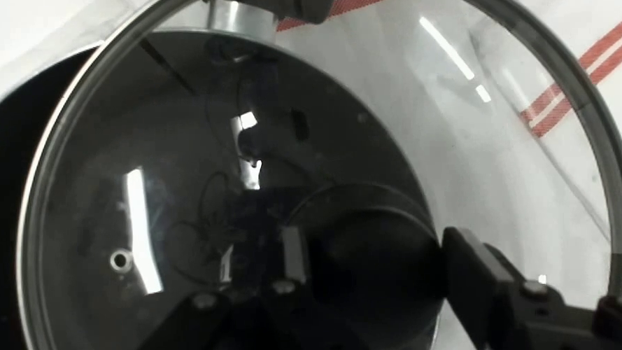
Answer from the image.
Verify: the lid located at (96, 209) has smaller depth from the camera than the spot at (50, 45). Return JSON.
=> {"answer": true}
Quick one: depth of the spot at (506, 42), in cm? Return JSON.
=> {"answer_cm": 38.4}
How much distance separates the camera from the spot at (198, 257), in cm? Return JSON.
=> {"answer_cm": 21.0}
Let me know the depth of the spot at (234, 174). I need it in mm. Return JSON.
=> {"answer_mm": 215}
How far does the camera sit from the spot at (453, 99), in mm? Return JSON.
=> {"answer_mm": 376}
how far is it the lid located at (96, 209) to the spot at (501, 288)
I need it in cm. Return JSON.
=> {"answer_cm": 15.5}
